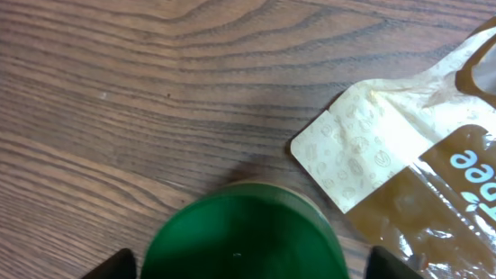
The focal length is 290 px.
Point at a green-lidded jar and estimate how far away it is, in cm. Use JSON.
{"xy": [244, 265], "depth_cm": 7.9}
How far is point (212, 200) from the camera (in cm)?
8.1
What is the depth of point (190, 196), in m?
0.177
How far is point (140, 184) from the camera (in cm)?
18.3
